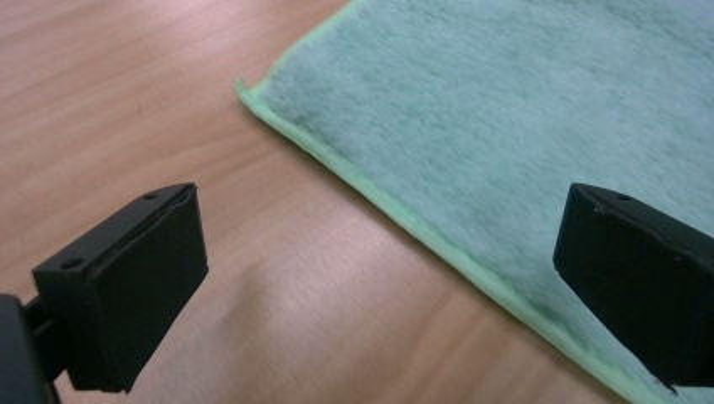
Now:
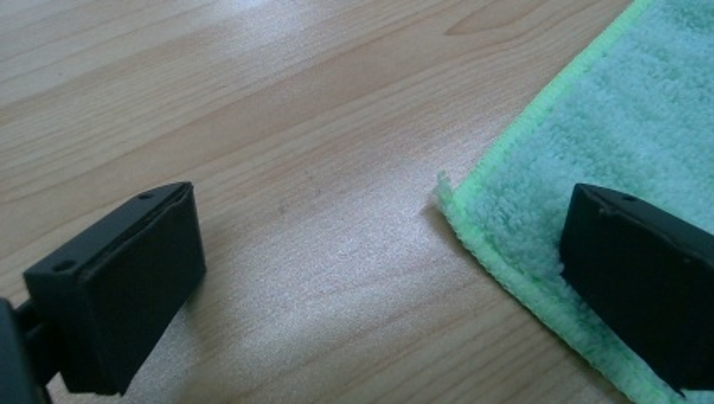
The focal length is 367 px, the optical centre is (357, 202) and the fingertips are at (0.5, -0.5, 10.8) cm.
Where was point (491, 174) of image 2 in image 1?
[281, 72]
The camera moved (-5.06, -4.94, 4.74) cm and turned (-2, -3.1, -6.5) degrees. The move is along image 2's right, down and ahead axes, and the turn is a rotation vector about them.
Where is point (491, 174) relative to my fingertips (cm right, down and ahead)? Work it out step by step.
In image 1: (281, 72)
Lens distortion: small
With the camera's turn undone = (281, 72) rotated by (2, 3.1, 6.5) degrees = (317, 52)
Shift in x = 317 − 491 = -174 px
Pixels from centre = 317 − 357 = -40 px
Depth = (focal length × move right − pixels from centre × move ahead) ÷ shift = (367 × (-5.06) − (-40) × 4.74) ÷ (-174) = (-1857.02 − (-189.6)) ÷ (-174) = -1667.42 ÷ (-174) = 9.6 cm
Right of the camera = (x − centre x) × depth ÷ focal length = (491 − 357) × 9.6 ÷ 367 = 3.5 cm
Down from the camera = (y − centre y) × depth ÷ focal length = (174 − 202) × 9.6 ÷ 367 = -0.7 cm
Offset = (right, down, depth) − fingertips = (3.5, -0.7, 9.6) − (0.5, -0.5, 10.8) = (3.0, -0.2, -1.2) cm
Between the fingers? maybe
